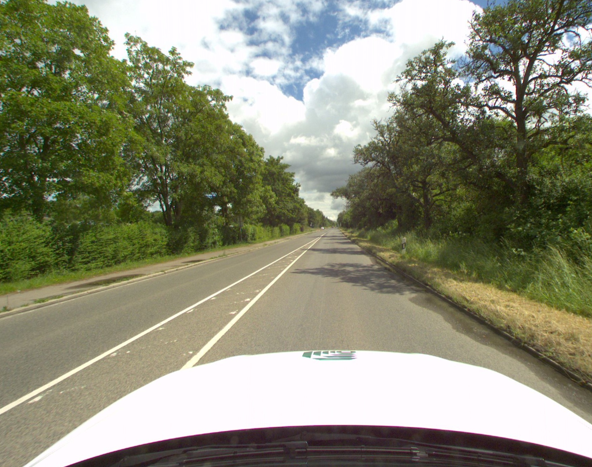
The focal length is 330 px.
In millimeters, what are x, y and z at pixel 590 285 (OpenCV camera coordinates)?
(5567, 978, 5704)

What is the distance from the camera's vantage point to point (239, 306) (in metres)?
6.63

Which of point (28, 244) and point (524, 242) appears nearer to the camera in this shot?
point (524, 242)

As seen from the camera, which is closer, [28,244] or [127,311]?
[127,311]

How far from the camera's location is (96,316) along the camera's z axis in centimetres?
676

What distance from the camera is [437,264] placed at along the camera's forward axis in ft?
39.2

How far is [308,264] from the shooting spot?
1417 centimetres

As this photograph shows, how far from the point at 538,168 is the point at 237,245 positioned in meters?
25.2

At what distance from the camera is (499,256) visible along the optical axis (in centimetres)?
922

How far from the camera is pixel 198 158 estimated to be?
74.0 ft

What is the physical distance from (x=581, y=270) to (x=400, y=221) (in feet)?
83.2

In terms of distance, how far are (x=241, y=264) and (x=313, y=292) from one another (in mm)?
7992

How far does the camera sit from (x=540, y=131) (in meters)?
8.29

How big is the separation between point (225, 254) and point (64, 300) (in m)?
12.5

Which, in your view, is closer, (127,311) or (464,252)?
(127,311)

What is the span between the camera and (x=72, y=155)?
1486 cm

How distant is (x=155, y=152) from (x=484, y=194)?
1758 cm

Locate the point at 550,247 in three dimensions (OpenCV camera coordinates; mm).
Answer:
(5675, 313, 6794)

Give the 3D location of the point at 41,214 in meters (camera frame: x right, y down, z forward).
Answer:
(-9.70, -0.75, 13.56)

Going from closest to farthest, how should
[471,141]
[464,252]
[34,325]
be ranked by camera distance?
[34,325], [471,141], [464,252]

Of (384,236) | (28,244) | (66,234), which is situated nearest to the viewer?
(28,244)

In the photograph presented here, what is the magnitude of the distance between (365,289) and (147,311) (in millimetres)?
4824

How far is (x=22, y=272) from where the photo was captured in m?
11.7
